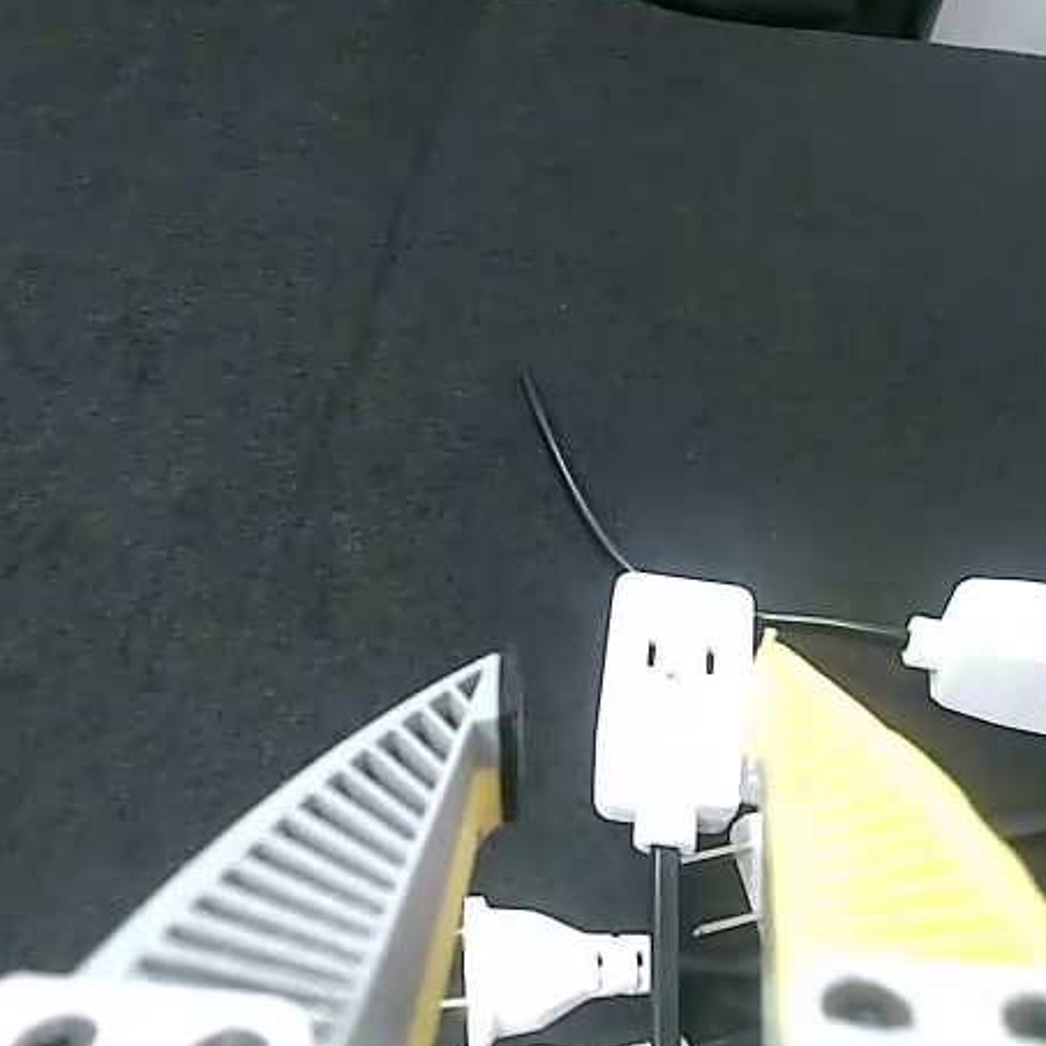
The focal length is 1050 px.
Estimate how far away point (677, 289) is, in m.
0.302
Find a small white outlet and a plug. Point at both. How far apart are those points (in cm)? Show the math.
Small white outlet: at (680, 633), depth ≈ 21.1 cm
Plug: at (1030, 656), depth ≈ 20.8 cm
Difference across the image ≈ 6.9 cm
Depth difference = 21.1 - 20.8 = 0.3 cm
Total distance = sqrt(difference across the image^2 + depth difference^2) = sqrt(6.9^2 + 0.3^2) = 6.9 cm
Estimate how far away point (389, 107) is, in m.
0.346
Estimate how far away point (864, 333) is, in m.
0.296
